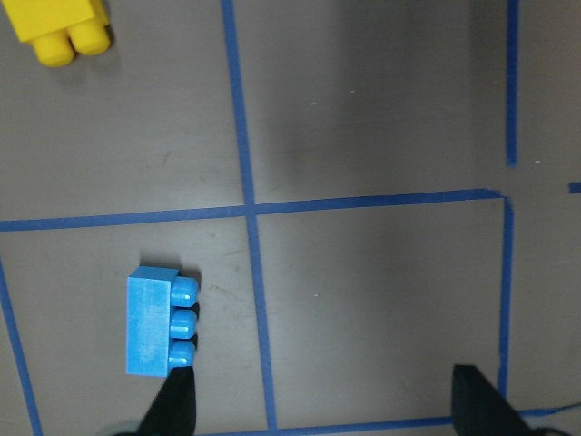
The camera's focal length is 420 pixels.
Please tell me the depth of the surface at (403,153) as seen from the camera. In inches, please. Answer: 14 inches.
The surface at (418,213) — depth in inches? Answer: 15 inches.
Say how far the blue block at (160,324) is from the surface at (462,133). In inches, please. Answer: 12 inches.
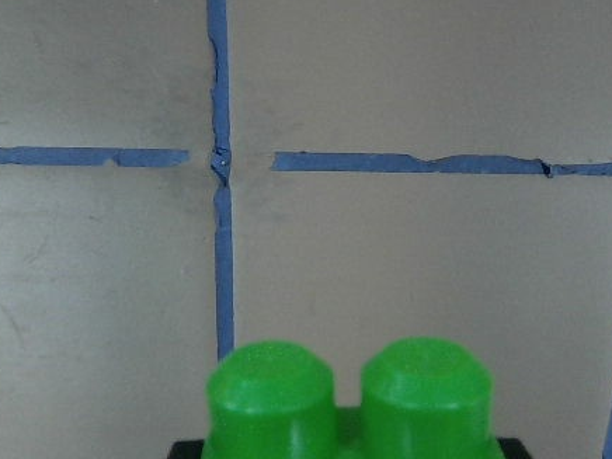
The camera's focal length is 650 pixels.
Please tell me the depth of the surface at (347,40) as seen from the camera. In inches, please. Answer: 13 inches.
The surface at (309,438) — depth in inches? Answer: 5 inches.
Say how far the surface at (16,310) is from the surface at (309,438). In inches, please. Answer: 12 inches.
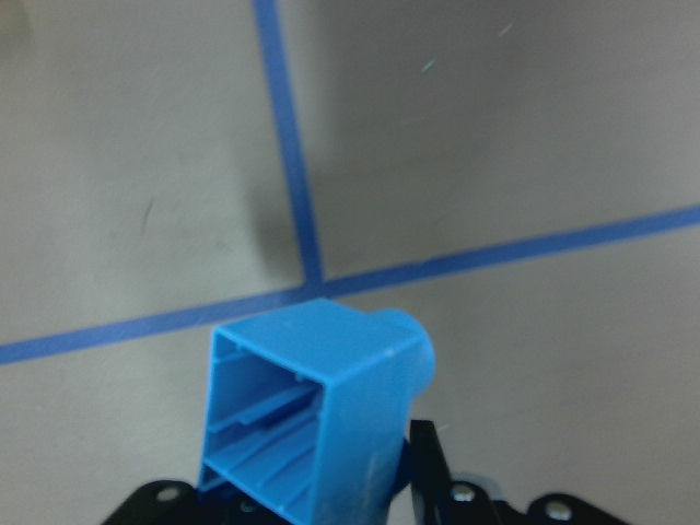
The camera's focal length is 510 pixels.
Please tell me the depth of the surface at (629,213) as seen from the camera. In inches, please. Answer: 10 inches.
The surface at (383,493) — depth in inches? Answer: 6 inches.
Say how far the surface at (147,396) is from the surface at (383,493). In inches, please. Answer: 6 inches.
